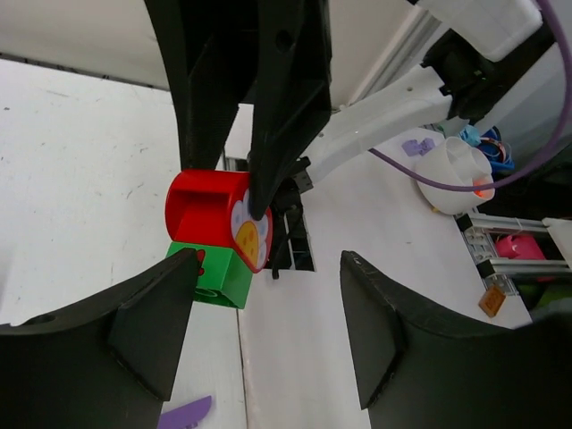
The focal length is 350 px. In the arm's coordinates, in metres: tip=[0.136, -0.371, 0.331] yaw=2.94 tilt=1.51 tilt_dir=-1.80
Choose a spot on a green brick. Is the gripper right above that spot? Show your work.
Green brick: at (223, 285)
Spot straight below the gripper: (253, 274)
Gap right in the picture ≈ -0.015 m
Gap up in the picture ≈ -0.012 m
Picture right, in the arm's axes = (cos(yaw), sin(yaw)) = (cos(2.94), sin(2.94)) = (-0.980, 0.200)
Picture up, in the arm's axes = (-sin(yaw), cos(yaw)) = (-0.200, -0.980)
Move = gap right * picture right + gap up * picture up = -0.015 * (-0.980, 0.200) + (-0.012) * (-0.200, -0.980) = (0.017, 0.009) m
Goal = tip + move = (0.136, -0.371) + (0.017, 0.009) = (0.153, -0.362) m
Distance to move = sqrt(0.017^2 + 0.009^2) = 0.019 m
Lined up (within 0.02 m)? 0.019 < 0.02, so yes
